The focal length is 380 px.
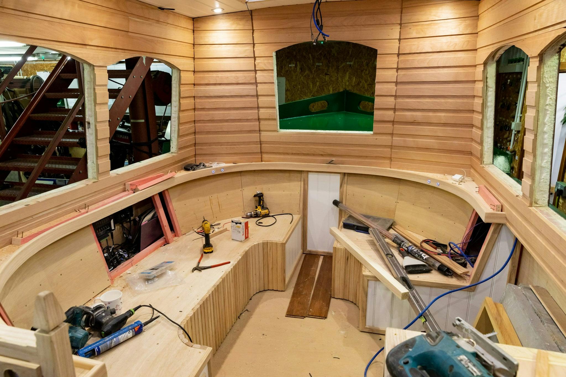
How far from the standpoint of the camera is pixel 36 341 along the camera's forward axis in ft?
3.48

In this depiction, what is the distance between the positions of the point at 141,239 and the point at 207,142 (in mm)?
1455

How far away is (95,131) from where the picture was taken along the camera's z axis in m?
3.01

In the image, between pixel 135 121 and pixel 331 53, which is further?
pixel 331 53

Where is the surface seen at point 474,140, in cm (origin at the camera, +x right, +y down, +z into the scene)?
(183, -46, 369)

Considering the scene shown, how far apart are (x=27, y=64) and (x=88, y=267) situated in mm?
5661

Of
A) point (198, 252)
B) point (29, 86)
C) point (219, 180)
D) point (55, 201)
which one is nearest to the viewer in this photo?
point (55, 201)

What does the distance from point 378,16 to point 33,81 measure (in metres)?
4.89

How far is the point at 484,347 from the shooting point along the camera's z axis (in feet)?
4.04

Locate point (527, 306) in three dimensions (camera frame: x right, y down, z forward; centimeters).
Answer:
(130, 63, 205)

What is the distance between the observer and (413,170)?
4.11 meters

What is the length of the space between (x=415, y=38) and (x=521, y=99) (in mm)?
1166

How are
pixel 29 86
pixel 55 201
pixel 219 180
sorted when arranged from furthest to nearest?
pixel 29 86 → pixel 219 180 → pixel 55 201

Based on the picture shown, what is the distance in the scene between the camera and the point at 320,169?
4.56m

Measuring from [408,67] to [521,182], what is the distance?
161cm

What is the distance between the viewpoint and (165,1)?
3.34 m

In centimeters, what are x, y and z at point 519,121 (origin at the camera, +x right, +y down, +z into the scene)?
(229, -65, 373)

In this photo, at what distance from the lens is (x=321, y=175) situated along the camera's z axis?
4625 mm

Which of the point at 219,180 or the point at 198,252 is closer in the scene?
the point at 198,252

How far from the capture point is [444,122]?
3.83 meters

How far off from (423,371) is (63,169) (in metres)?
3.68

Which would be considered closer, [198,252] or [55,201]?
[55,201]

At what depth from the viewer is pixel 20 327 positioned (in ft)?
7.68
